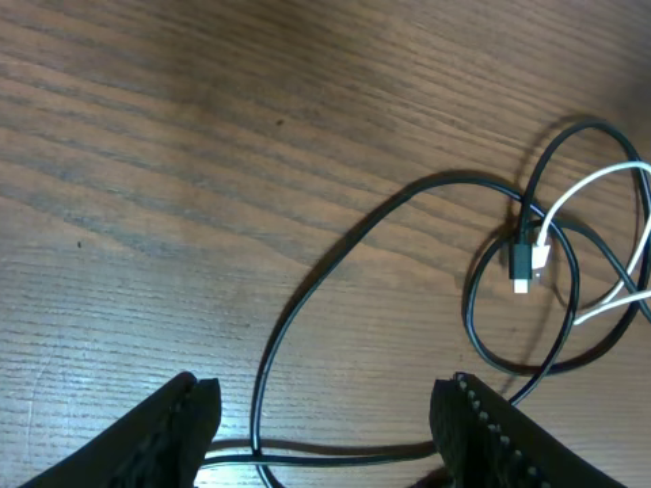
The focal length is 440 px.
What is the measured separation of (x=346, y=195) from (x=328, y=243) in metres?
0.026

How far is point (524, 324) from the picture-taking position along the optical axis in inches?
10.50

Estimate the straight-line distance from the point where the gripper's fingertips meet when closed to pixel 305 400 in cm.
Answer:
14.1

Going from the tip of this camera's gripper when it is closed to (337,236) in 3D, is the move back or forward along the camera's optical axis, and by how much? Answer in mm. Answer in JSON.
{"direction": "forward", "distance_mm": 129}

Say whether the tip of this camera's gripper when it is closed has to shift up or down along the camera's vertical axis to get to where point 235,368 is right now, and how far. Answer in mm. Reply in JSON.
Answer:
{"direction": "down", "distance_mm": 27}

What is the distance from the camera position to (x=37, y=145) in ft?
0.590

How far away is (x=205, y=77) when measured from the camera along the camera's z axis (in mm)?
197

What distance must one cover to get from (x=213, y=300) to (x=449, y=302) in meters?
0.130

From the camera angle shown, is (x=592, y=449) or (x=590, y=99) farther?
(x=592, y=449)

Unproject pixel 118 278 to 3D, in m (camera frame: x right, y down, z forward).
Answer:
(-0.091, 0.015, 0.194)

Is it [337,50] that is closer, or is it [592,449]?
[337,50]

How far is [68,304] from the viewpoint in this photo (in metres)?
0.189

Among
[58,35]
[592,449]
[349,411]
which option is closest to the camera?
[58,35]

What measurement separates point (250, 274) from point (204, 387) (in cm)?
12.8

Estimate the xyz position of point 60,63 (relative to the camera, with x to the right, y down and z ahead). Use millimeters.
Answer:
(-109, -74, 179)

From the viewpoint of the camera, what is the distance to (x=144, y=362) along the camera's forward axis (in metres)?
0.201

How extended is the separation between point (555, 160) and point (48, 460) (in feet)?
1.004

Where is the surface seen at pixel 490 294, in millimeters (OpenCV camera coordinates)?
(96, 30, 257)

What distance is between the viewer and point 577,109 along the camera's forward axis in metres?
0.263

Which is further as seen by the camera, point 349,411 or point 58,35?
point 349,411

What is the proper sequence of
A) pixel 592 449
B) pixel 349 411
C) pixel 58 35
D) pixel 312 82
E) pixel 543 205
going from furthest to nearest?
pixel 592 449, pixel 543 205, pixel 349 411, pixel 312 82, pixel 58 35

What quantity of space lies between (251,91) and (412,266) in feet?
0.399

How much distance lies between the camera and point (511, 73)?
24.6cm

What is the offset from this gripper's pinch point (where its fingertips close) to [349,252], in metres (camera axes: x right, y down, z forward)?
(0.013, -0.029, 0.131)

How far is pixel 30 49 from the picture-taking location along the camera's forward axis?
17.6cm

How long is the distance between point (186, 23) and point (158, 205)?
8.1 centimetres

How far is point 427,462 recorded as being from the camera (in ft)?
0.838
